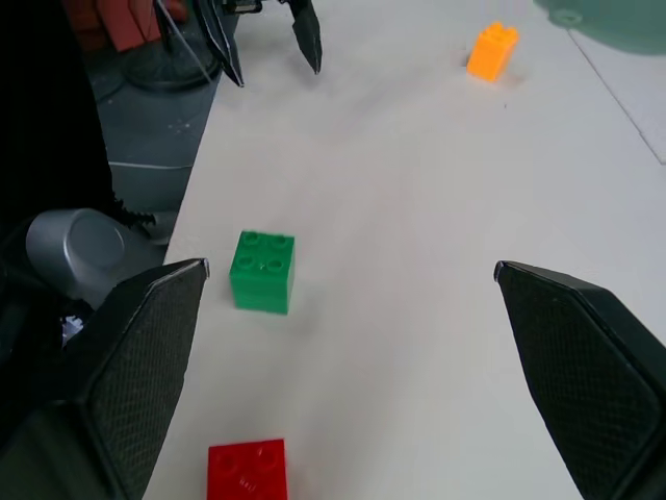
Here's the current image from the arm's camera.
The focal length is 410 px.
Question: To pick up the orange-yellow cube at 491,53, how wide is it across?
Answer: 3.9 cm.

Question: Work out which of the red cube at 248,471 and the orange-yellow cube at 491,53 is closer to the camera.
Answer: The red cube.

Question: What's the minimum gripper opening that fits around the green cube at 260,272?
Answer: 3.1 cm.

